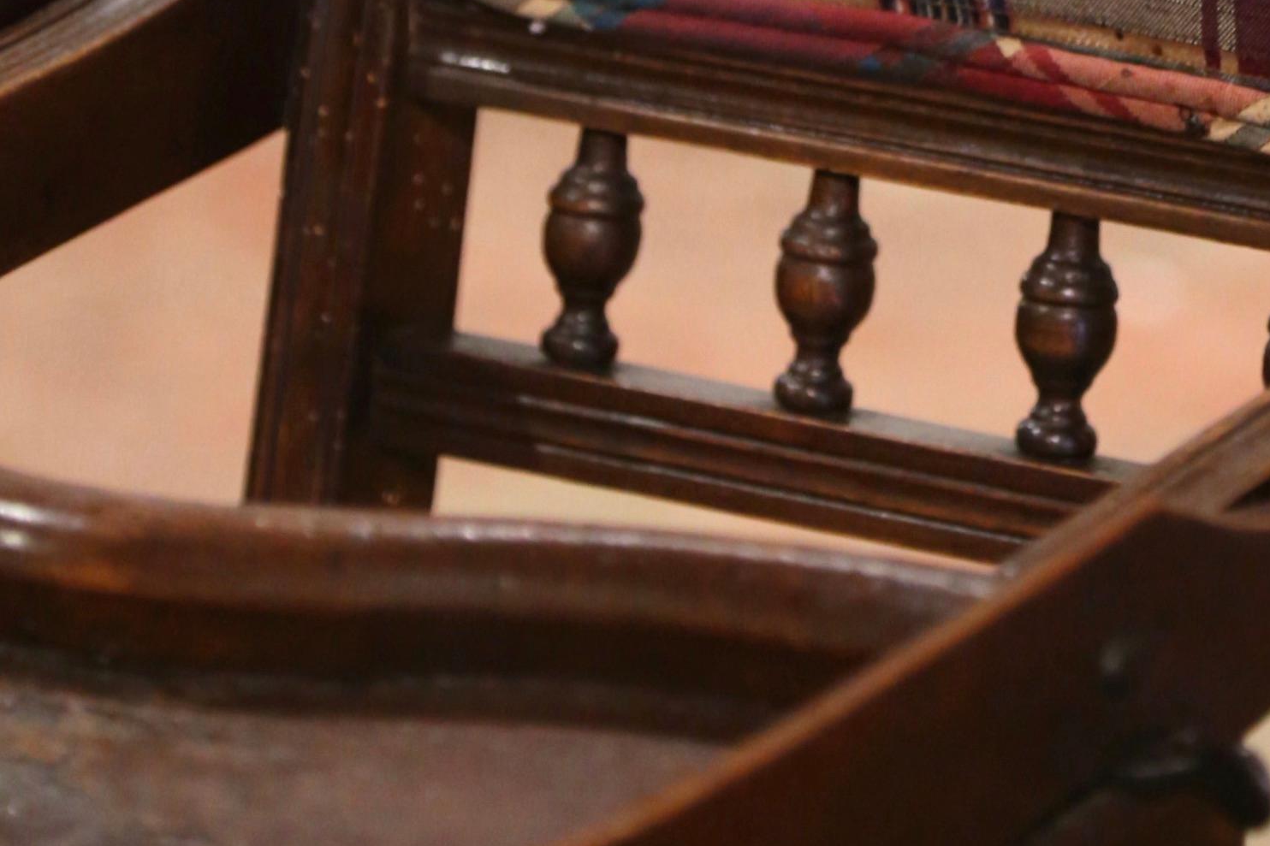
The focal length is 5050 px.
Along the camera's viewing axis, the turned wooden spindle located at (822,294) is 4 feet out.
